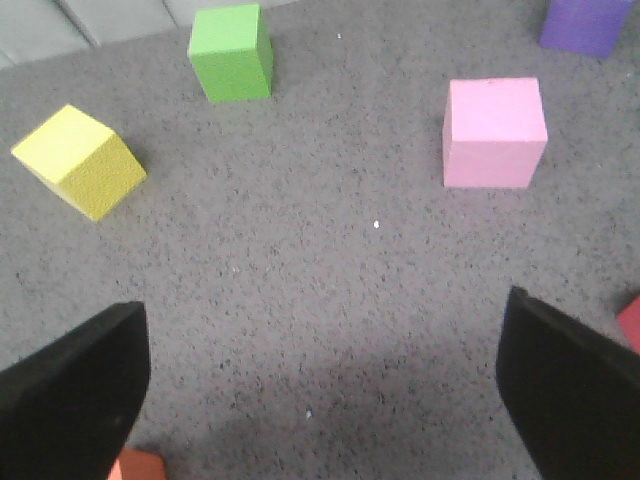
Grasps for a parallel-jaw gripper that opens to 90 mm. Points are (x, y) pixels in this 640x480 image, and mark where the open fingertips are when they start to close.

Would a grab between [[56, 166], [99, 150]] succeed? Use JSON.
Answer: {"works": false, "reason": "too_narrow"}

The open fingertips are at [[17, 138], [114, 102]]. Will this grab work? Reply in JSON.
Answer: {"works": false, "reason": "misses"}

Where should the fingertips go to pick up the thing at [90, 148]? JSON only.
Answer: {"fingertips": [[43, 201], [118, 132]]}

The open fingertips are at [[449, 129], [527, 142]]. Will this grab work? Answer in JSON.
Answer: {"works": false, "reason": "too_narrow"}

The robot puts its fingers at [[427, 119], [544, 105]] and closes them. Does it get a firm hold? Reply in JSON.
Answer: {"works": true}

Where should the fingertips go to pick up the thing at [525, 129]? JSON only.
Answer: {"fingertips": [[429, 125], [551, 147]]}

